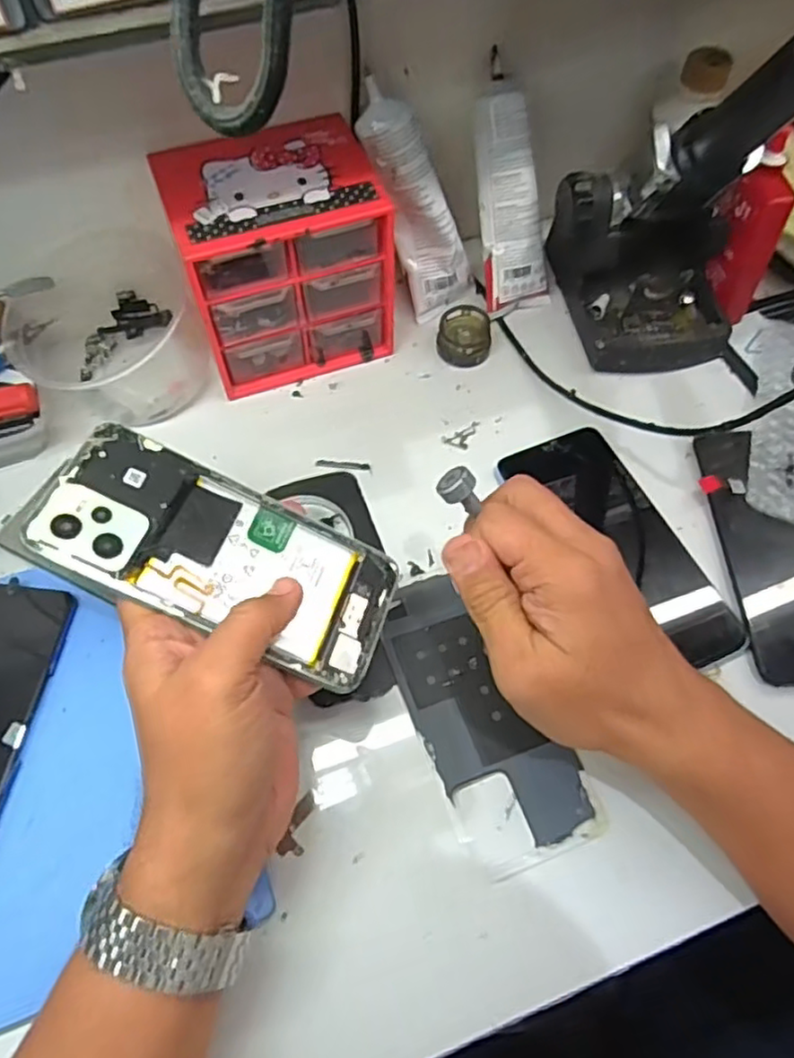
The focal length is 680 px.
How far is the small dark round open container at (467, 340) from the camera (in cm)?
48.7
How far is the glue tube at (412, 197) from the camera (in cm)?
45.9
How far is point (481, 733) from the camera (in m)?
0.361
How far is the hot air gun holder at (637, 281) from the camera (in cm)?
46.3
